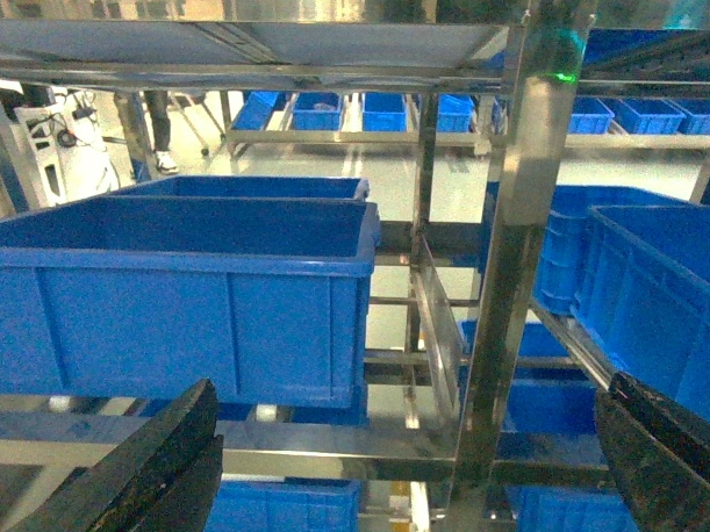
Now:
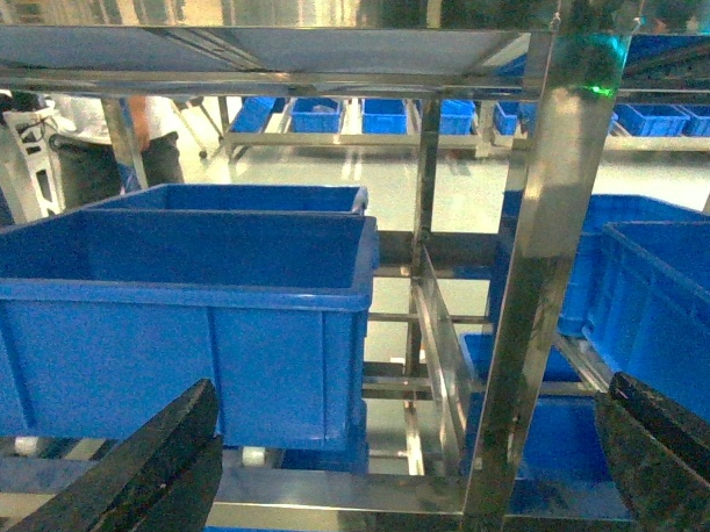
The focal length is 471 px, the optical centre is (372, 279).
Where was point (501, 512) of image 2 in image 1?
[489, 459]
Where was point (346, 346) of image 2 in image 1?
[351, 310]
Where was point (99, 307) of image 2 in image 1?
[129, 274]
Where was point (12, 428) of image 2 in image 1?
[48, 387]
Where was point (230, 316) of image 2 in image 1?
[246, 281]
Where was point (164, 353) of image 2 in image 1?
[187, 317]
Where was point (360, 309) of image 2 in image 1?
[364, 275]
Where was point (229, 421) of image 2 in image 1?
[244, 376]
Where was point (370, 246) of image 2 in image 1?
[372, 226]
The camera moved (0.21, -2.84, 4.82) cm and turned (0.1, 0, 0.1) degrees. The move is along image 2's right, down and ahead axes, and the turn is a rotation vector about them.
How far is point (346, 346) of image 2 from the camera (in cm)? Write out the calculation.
Same point in image 1: (351, 310)
Lens distortion: small
Corrected for the turn = (351, 310) rotated by (-0.1, 0, -0.1) degrees = (351, 311)
Parallax in y = 311 - 346 = -35 px
Pixels from centre = 311 - 279 = 32 px
Depth = (focal length * move down - pixels from centre * move ahead) / parallax = (471 * (-2.84) - 32 * 4.82) / (-35) = (-1337.64 - 154.24) / (-35) = -1491.88 / (-35) = 42.6 cm
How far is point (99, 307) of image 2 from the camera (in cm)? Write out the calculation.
Same point in image 1: (129, 274)
Lens distortion: small
Corrected for the turn = (129, 274) rotated by (-0.1, 0, -0.1) degrees = (129, 275)
Parallax in y = 275 - 307 = -32 px
Pixels from centre = 275 - 279 = -4 px
Depth = (focal length * move down - pixels from centre * move ahead) / parallax = (471 * (-2.84) - (-4) * 4.82) / (-32) = (-1337.64 - (-19.28)) / (-32) = -1318.36 / (-32) = 41.2 cm
